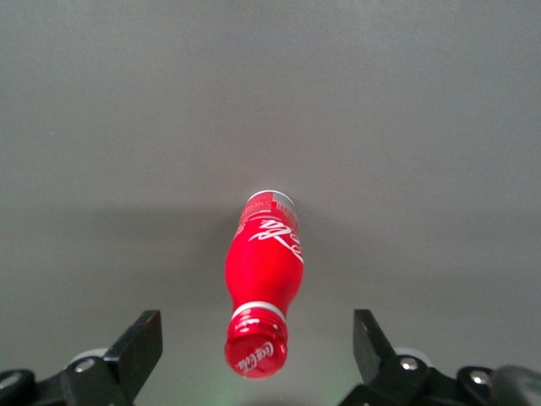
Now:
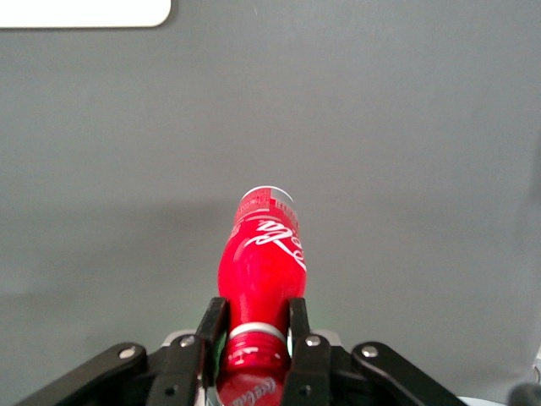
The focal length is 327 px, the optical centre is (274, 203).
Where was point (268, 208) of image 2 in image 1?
moved
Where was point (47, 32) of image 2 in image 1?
out of view
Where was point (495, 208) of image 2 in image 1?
out of view
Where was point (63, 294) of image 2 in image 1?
out of view
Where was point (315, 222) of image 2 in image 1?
[408, 249]
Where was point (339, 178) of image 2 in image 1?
[462, 169]
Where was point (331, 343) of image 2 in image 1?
on the gripper
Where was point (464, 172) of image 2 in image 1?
out of view
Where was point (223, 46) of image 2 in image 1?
out of view
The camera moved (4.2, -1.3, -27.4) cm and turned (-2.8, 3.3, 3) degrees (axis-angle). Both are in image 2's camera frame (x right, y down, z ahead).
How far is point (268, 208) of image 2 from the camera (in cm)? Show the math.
Match in image 1: it moved, so can't triangulate
Depth ≈ 22.3 cm
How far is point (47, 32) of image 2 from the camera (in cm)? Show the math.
Match in image 1: out of view, so can't triangulate
Depth ≈ 47.8 cm
